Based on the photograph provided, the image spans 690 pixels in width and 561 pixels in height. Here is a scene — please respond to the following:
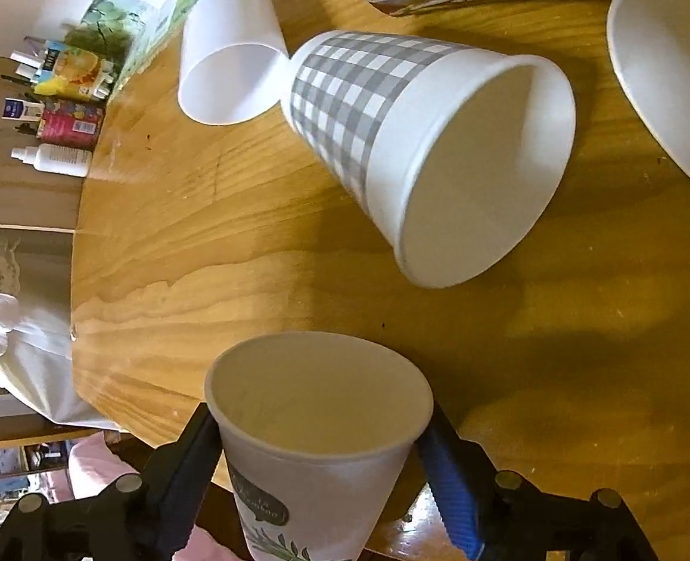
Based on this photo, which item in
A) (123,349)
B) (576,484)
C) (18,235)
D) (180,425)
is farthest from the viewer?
(18,235)

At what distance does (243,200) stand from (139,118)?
0.803ft

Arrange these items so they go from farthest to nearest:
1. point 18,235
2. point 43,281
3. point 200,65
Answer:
point 43,281 > point 18,235 > point 200,65

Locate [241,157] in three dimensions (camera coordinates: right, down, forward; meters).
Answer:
(-0.063, -0.077, 0.211)

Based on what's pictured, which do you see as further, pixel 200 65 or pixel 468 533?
pixel 200 65

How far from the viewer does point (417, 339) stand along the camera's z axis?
14.0 cm

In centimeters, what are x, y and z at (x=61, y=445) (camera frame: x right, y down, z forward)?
(-186.0, 104.8, 169.1)

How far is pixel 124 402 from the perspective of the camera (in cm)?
30.5

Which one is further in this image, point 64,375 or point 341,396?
point 64,375

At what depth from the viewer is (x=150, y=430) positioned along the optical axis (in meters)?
0.270

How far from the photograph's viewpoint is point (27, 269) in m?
0.441

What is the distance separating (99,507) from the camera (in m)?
0.055

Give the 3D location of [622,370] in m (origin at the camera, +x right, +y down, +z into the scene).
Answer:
(0.094, 0.027, 0.094)

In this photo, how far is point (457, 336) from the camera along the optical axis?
0.131 meters

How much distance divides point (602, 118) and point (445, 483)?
0.435ft

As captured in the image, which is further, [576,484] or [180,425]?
[180,425]

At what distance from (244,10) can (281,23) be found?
53mm

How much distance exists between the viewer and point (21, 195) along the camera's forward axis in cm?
38.0

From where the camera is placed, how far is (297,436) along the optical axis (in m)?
0.087

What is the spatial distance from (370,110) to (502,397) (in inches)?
4.06

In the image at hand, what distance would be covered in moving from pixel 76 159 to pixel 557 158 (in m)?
0.587

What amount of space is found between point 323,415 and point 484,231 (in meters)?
0.074

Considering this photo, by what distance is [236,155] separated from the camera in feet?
0.705
